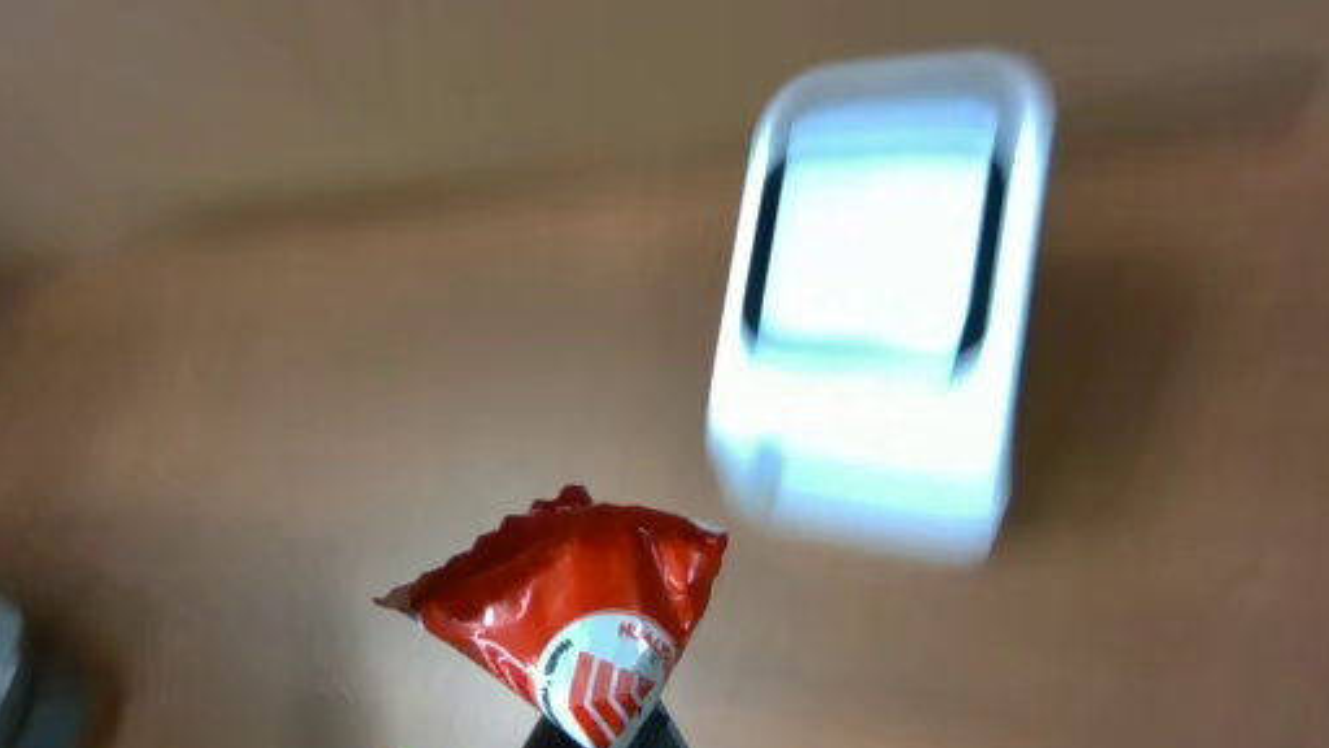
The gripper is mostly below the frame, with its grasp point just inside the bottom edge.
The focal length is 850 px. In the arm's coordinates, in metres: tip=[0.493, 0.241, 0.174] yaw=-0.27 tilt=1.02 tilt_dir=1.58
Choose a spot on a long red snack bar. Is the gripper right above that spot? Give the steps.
Long red snack bar: pixel (567, 603)
Going straight down, the gripper lands at: (605, 729)
Error right in the picture ≈ 0.006 m (measured in the arm's xy plane; from this camera angle, the point appears left of the landing spot)
Error up in the picture ≈ 0.008 m
Picture right, in the arm's axes = (cos(yaw), sin(yaw)) = (cos(-0.27), sin(-0.27)) = (0.964, -0.267)
Picture up, in the arm's axes = (-sin(yaw), cos(yaw)) = (0.267, 0.964)
Move = error right * picture right + error up * picture up = 0.006 * (0.964, -0.267) + 0.008 * (0.267, 0.964) = (0.008, 0.006) m
Goal = tip + move = (0.493, 0.241) + (0.008, 0.006) = (0.501, 0.247) m
Length of the move = sqrt(0.008^2 + 0.006^2) = 0.010 m
Lined up (within 0.02 m)? 0.010 < 0.02, so yes
